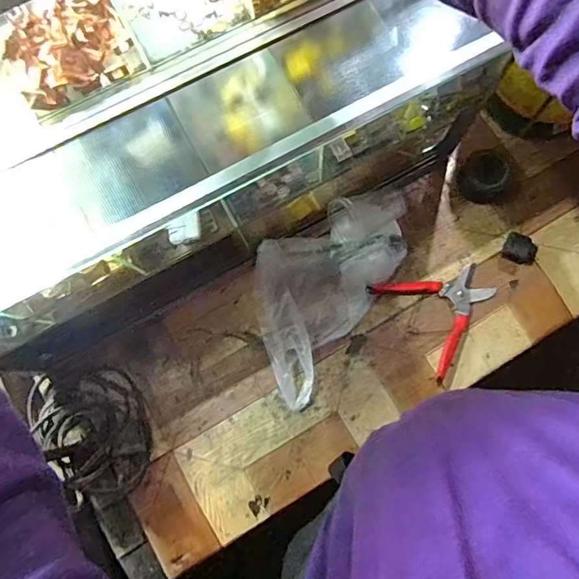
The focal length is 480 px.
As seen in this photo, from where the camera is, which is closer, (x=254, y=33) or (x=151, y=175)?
(x=254, y=33)

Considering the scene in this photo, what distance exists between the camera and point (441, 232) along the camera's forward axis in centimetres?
63.7

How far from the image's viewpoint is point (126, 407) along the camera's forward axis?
0.61 metres

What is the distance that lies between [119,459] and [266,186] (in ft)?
1.22

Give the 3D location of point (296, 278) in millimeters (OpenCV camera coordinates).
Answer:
(9, -14, 603)

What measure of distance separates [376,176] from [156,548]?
1.724ft

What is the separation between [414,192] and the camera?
0.64m

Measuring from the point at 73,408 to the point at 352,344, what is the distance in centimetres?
35.2

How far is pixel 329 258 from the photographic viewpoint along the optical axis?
616mm

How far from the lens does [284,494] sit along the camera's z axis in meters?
0.59

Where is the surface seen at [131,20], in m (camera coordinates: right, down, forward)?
(-0.135, -0.230, 0.411)

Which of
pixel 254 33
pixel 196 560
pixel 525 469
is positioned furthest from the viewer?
pixel 196 560

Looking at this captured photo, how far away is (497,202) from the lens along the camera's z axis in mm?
633

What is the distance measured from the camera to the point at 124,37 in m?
0.41

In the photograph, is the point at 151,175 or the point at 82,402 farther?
the point at 82,402

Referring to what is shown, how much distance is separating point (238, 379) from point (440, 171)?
38.8 cm

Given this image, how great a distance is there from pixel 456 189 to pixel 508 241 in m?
0.10

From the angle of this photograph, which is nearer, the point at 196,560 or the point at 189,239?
the point at 189,239

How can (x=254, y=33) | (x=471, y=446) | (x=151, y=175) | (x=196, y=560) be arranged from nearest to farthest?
1. (x=471, y=446)
2. (x=254, y=33)
3. (x=151, y=175)
4. (x=196, y=560)

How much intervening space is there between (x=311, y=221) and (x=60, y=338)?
348 millimetres

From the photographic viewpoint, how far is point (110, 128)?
47.0 centimetres

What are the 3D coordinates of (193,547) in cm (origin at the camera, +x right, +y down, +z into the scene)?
(-11.0, 29.9, 58.2)

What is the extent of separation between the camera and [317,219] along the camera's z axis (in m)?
0.63
